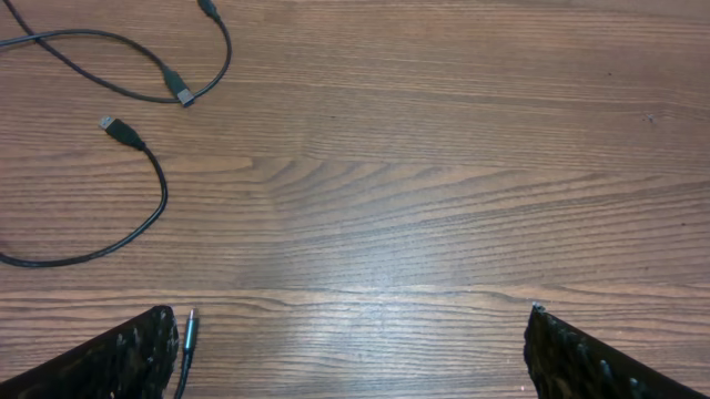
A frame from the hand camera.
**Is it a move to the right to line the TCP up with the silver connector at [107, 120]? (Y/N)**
N

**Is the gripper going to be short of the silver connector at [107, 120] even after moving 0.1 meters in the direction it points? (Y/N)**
Y

